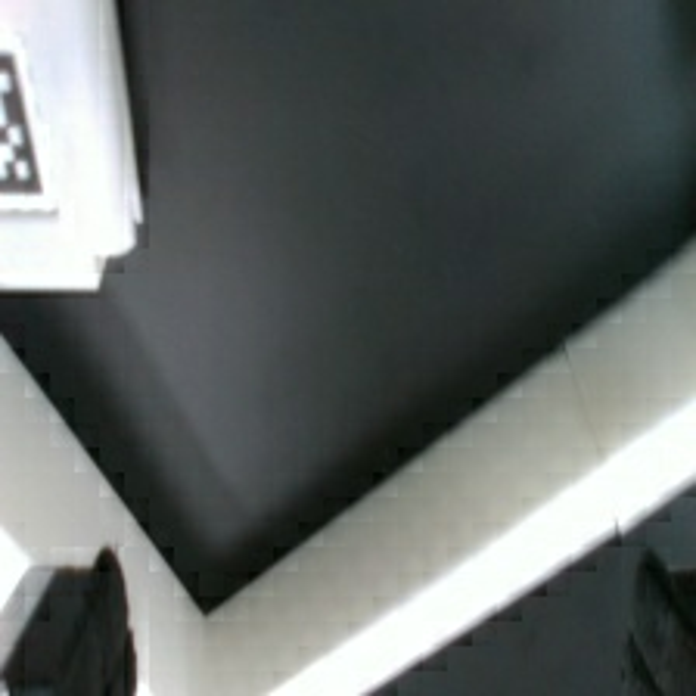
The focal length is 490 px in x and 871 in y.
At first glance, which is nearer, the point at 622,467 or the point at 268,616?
the point at 622,467

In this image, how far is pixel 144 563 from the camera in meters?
0.181

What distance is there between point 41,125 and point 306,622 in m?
0.123

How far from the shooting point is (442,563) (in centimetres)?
16.5

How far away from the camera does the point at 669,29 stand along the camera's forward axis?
13.7 cm

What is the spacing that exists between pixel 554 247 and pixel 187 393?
0.124 m

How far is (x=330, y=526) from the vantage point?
0.636ft

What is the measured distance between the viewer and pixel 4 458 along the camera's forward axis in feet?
0.465

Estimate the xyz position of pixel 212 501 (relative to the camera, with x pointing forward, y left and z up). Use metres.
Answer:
(0.184, 0.053, -0.034)

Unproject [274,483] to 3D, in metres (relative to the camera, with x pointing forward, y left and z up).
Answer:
(0.184, 0.029, -0.030)

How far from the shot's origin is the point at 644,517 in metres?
0.217

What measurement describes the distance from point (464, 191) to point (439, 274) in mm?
18

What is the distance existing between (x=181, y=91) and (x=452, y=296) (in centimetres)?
8.9

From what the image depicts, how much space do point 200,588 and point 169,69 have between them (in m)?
0.122

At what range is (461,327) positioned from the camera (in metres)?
0.167

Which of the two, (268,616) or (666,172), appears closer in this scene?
(666,172)

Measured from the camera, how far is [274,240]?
148mm

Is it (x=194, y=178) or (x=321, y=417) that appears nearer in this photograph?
(x=194, y=178)

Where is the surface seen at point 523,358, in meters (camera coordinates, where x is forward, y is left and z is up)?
(0.175, -0.061, -0.003)

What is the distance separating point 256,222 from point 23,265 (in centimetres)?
6.0

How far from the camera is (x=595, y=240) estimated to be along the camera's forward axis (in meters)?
0.160
